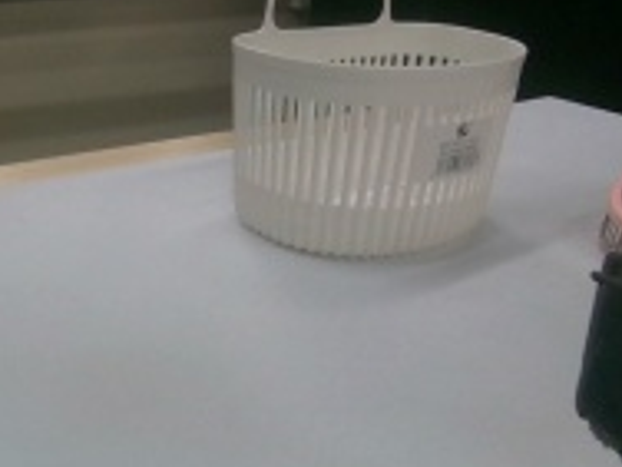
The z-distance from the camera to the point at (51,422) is 25 centimetres.
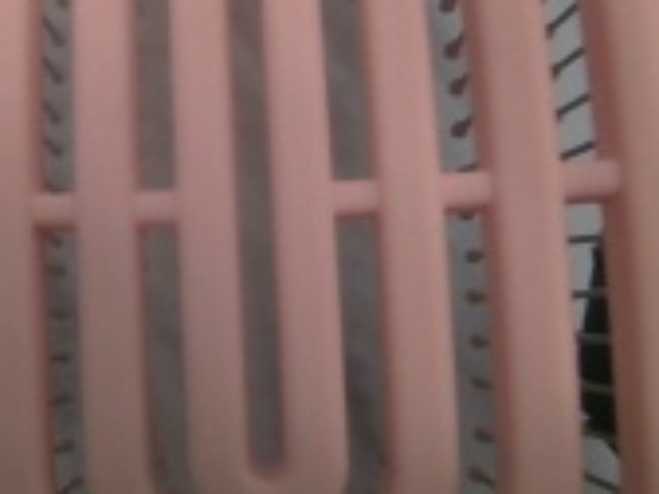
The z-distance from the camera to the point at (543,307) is 8 centimetres.
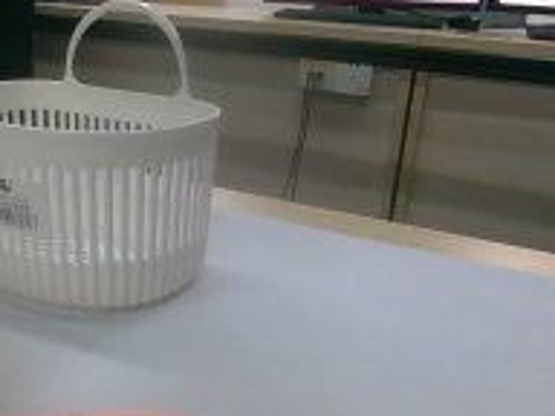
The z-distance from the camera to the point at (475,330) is 34 centimetres.
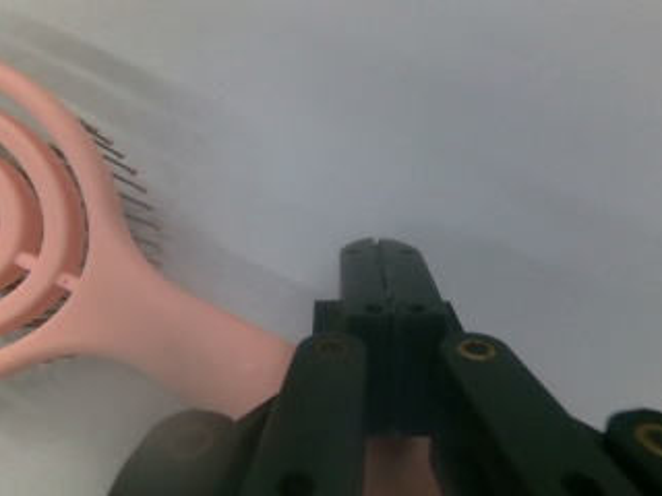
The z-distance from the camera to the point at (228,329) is 8 centimetres.
